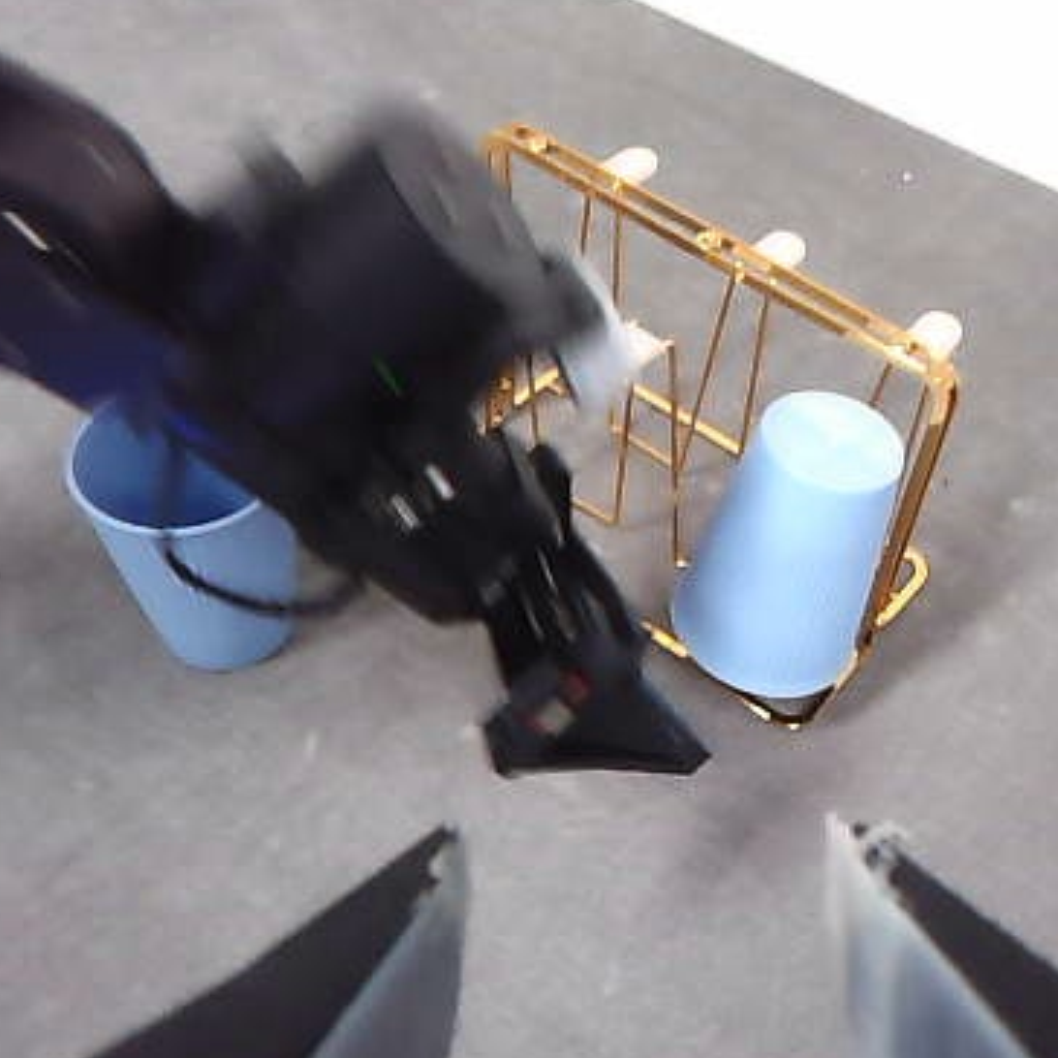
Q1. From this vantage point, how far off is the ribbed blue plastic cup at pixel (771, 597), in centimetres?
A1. about 51.0 centimetres

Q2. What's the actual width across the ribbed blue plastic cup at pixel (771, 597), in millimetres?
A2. about 66 millimetres

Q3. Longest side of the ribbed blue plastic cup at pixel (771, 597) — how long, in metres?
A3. about 0.127 metres

